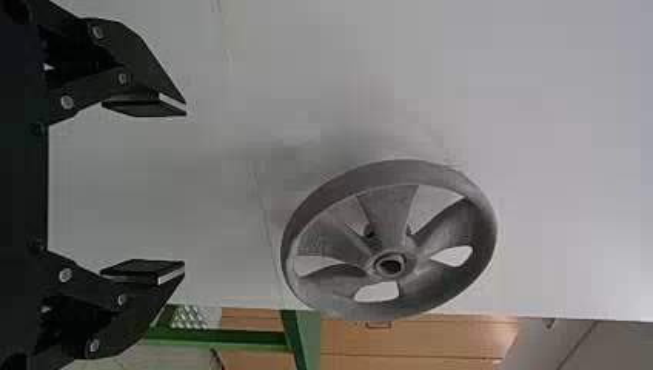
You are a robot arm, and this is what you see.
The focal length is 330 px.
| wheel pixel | column 390, row 215 |
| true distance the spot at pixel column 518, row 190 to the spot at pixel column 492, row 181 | 5 cm. |
